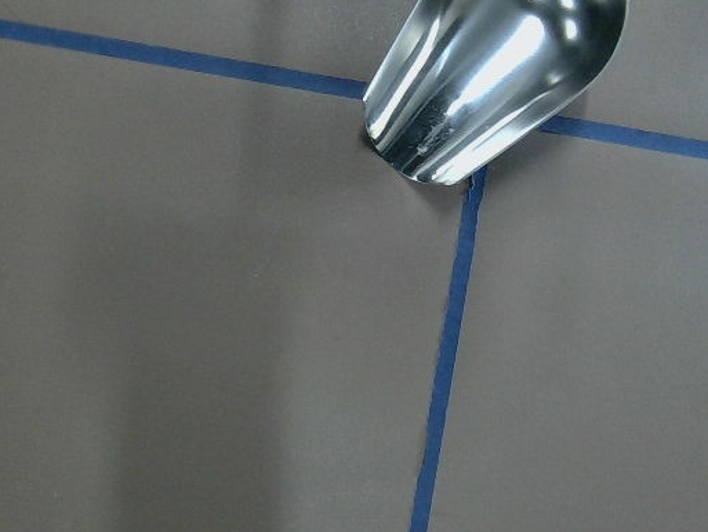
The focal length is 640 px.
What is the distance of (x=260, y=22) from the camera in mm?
356

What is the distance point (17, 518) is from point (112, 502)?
54 millimetres

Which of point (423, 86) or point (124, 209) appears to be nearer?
point (423, 86)

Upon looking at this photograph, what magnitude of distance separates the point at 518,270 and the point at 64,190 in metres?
0.26

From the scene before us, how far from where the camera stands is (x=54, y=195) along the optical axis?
0.36m

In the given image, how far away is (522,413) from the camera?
1.194 ft

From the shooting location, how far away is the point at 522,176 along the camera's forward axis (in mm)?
359

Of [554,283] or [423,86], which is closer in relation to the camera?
[423,86]

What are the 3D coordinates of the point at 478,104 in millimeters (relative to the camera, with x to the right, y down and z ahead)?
(66, -86, 335)

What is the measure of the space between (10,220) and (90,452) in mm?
137

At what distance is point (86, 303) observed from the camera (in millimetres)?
362

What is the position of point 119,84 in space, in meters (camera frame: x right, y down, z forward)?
(-0.131, -0.101, 0.357)

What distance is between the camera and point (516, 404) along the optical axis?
0.36 meters

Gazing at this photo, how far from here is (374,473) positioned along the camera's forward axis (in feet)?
1.20

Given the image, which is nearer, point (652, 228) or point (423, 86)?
point (423, 86)

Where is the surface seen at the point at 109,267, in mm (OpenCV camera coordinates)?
(-136, 1, 361)

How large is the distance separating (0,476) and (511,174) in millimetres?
333

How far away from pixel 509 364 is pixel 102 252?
23.8cm

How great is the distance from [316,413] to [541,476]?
0.13 metres

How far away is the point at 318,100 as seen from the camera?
358 millimetres

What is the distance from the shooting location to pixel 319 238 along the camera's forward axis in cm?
36.1
